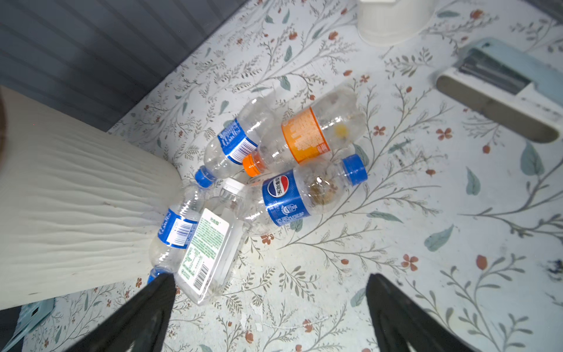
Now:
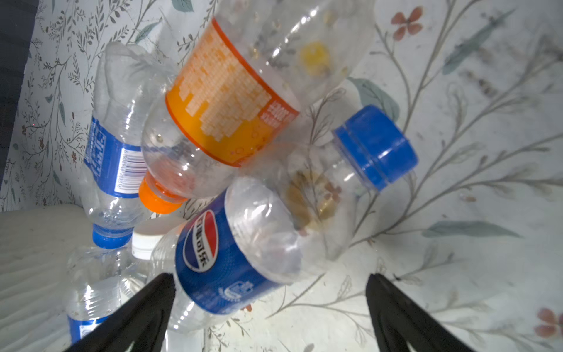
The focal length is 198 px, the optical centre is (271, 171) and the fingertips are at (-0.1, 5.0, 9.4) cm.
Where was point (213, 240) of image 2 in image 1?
[285, 185]
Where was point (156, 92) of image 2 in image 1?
[269, 121]
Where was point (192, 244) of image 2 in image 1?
[273, 186]
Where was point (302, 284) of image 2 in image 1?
[304, 232]
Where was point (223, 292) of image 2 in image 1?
[283, 207]
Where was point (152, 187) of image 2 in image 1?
[252, 159]
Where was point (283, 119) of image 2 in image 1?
[323, 150]
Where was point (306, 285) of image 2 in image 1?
[306, 233]
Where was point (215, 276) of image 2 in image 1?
[283, 200]
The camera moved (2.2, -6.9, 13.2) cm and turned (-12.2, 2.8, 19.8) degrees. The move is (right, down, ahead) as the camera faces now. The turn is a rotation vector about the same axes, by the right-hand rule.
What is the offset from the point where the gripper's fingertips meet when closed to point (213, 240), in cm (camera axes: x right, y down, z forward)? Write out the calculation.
Match in image 1: (285, 185)
Lens distortion: small
Corrected for the turn = (285, 185) rotated by (12.2, -2.8, -19.8) degrees = (272, 140)
Disparity in y = 140 - 240 = -100 px
Pixels from centre = 140 - 171 = -31 px
Depth = (focal length · move down - pixels from centre · move ahead) / disparity = (198 · (-6.9) - (-31) · 13.2) / (-100) = (-1366.2 - (-409.2)) / (-100) = -957 / (-100) = 9.6 cm
Right of the camera ≈ -2.8 cm
Down from the camera ≈ 3.1 cm
Offset = (right, down, depth) - fingertips = (-2.8, 3.1, 9.6) - (-0.1, 5.0, 9.4) = (-2.7, -1.9, 0.2) cm
Between the fingers? maybe
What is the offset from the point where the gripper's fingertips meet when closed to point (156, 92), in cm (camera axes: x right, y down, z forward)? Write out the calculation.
Match in image 1: (269, 121)
Lens distortion: small
Corrected for the turn = (269, 121) rotated by (12.2, -2.8, -19.8) degrees = (233, 79)
Disparity in x = 233 - 156 = 77 px
Pixels from centre = 233 - 271 = -38 px
Depth = (focal length · move right - pixels from centre · move ahead) / disparity = (198 · 2.2 - (-38) · 13.2) / 77 = (435.6 - (-501.6)) / 77 = 937.2 / 77 = 12.2 cm
Right of the camera ≈ -7.1 cm
Down from the camera ≈ -4.6 cm
Offset = (right, down, depth) - fingertips = (-7.1, -4.6, 12.2) - (-0.1, 5.0, 9.4) = (-7.0, -9.6, 2.8) cm
Between the fingers? no
